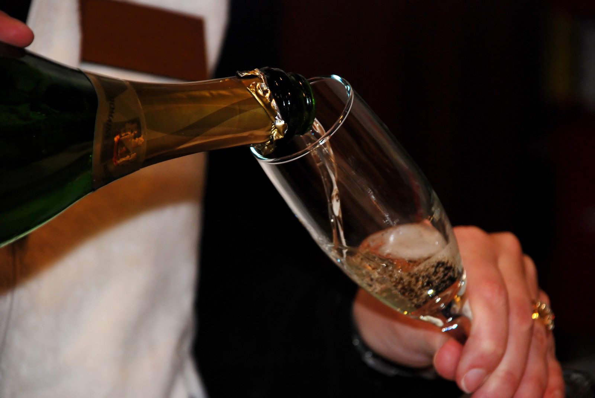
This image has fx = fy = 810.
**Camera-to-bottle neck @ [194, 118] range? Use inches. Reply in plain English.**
About 14 inches from the camera.

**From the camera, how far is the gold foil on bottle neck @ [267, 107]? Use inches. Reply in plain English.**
I'd estimate 14 inches.

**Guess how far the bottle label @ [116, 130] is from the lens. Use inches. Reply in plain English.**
14 inches, roughly.

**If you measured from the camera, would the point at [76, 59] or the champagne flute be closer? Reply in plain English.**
Closer: the champagne flute

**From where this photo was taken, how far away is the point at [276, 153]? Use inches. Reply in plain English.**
Looks like 15 inches.

